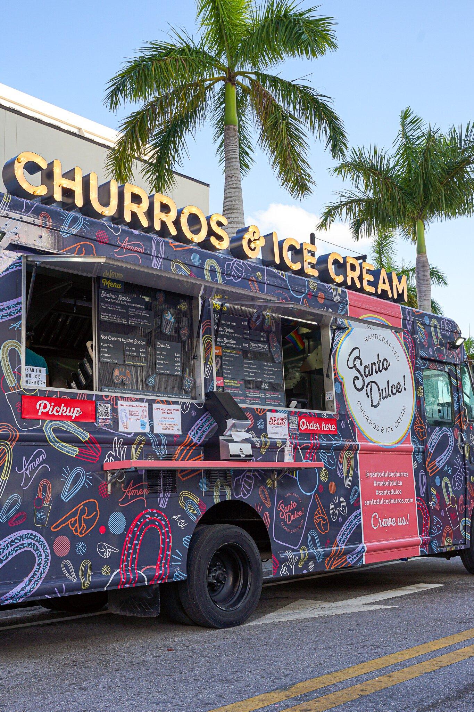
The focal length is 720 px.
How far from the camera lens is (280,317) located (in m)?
6.94

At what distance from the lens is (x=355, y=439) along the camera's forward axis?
7301mm

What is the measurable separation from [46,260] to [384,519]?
4539mm

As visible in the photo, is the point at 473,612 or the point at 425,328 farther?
the point at 425,328

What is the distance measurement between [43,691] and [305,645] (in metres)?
1.93

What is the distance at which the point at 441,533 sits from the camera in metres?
8.23

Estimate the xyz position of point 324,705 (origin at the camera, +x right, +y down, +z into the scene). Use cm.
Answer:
(46, 182, 374)

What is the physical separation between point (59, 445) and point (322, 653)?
228cm

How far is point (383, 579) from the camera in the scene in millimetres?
9000

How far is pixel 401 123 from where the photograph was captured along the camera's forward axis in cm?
1916

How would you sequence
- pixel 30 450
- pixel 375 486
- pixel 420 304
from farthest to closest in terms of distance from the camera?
pixel 420 304, pixel 375 486, pixel 30 450

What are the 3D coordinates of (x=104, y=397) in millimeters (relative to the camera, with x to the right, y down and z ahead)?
(-965, 303, 5230)

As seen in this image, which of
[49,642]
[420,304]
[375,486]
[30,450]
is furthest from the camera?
[420,304]

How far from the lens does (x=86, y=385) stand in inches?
214

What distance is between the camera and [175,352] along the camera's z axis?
5918mm

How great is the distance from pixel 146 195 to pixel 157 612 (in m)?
3.36

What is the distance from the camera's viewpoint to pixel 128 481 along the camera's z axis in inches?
207

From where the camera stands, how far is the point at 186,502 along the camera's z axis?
5.63 metres

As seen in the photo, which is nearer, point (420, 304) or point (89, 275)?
point (89, 275)

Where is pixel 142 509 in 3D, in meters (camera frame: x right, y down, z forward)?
(-0.70, 1.14, 5.31)

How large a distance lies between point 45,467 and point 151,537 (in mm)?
1048

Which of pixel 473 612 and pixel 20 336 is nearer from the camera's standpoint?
pixel 20 336

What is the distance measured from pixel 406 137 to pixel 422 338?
1204 cm
